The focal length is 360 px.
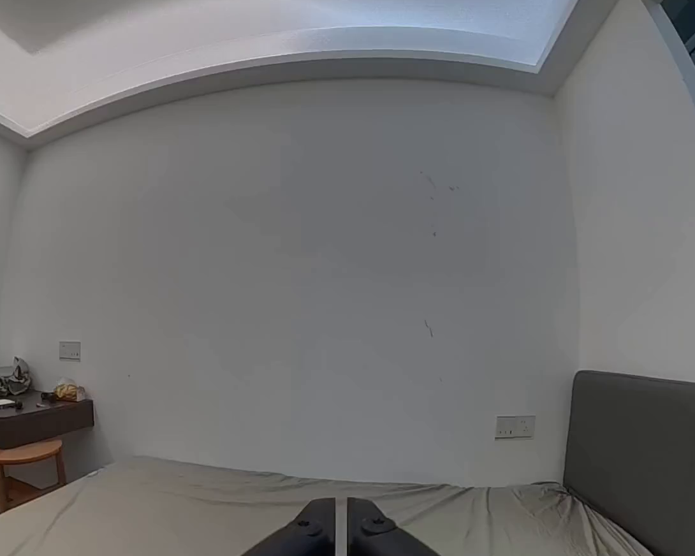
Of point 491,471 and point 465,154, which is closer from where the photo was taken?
point 491,471

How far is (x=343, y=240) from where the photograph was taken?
151.0 centimetres

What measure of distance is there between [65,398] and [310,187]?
156.6 centimetres

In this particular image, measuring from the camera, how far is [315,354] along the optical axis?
4.690ft

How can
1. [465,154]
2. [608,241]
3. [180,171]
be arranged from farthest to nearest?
[180,171] > [465,154] > [608,241]

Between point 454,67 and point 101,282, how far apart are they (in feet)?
6.635

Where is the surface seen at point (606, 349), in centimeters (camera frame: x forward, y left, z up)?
(113.6, -98.6, -22.5)

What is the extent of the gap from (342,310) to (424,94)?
1113 mm

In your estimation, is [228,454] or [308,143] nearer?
[228,454]

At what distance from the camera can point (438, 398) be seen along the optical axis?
1.353m

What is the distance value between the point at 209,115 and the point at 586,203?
1.828 m

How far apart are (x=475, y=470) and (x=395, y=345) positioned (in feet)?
2.069

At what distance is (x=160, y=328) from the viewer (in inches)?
59.61

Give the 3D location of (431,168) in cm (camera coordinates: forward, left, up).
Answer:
(154.0, -36.3, 49.2)

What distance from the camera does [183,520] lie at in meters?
0.868

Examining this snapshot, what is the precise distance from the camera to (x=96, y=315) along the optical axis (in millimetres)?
1566

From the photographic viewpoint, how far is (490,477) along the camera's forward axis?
1.266 metres

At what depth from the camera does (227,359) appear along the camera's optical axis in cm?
145.8

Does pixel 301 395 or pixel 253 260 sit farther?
pixel 253 260

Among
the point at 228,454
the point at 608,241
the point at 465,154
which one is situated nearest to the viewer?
the point at 608,241

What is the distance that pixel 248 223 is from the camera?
5.137 feet

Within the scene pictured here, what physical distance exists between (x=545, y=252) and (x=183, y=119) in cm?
188.2

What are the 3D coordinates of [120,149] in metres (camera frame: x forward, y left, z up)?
(1.748, 1.260, 0.789)
